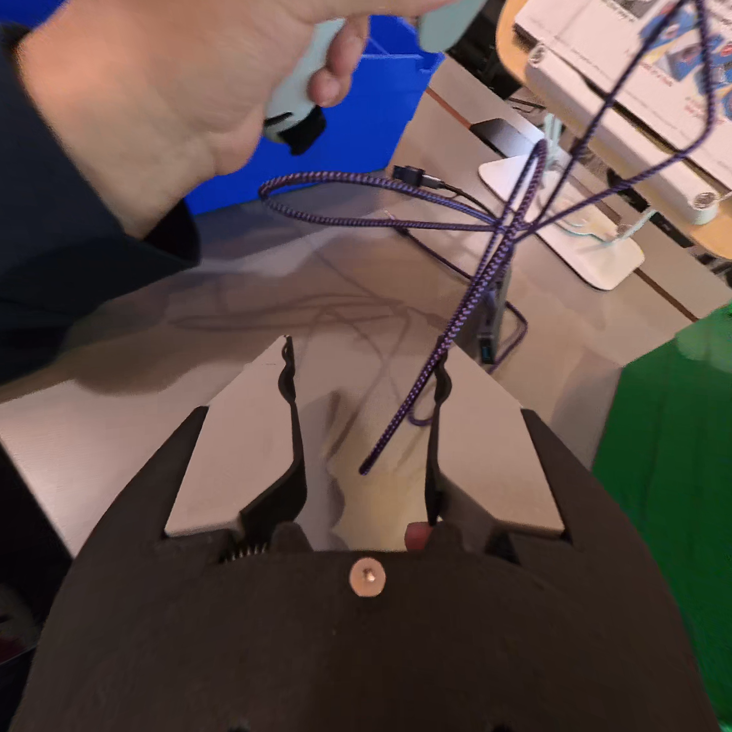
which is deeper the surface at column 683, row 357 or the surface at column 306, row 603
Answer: the surface at column 683, row 357
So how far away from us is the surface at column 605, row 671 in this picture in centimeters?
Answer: about 4.1 cm
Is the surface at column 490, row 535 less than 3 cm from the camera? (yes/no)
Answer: no
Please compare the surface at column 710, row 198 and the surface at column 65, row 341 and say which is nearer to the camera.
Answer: the surface at column 65, row 341
